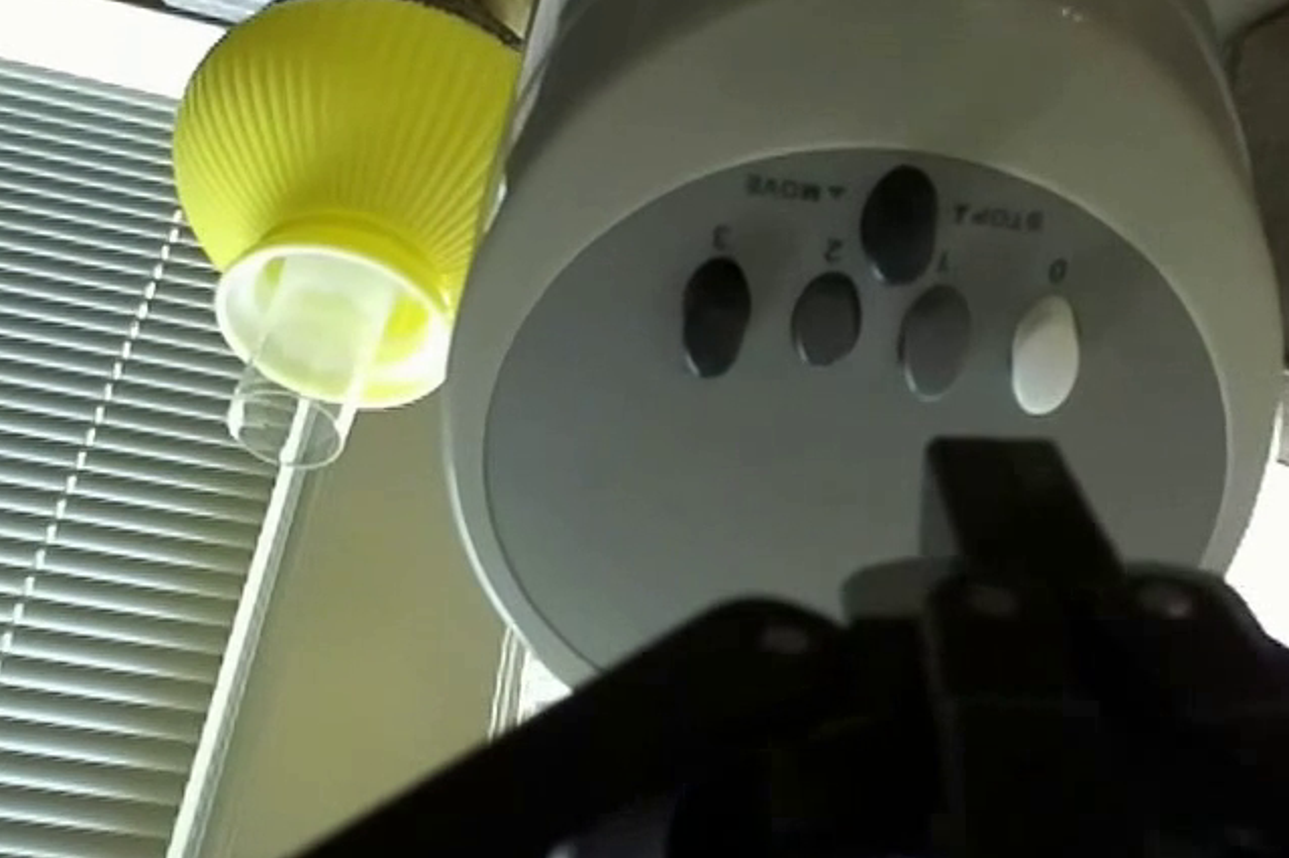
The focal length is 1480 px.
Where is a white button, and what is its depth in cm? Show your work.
Location: (1045, 356)
Opposite edges: (1045, 297), (1045, 414)
Apparent size = 414 - 297 = 117 px
Real size ~ 1.9 cm
Distance from the camera = focal length * real size / apparent size = 1480 * 1.9 / 117 = 24.0 cm
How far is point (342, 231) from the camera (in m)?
0.656
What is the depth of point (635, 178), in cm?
22.9
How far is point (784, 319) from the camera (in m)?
0.241
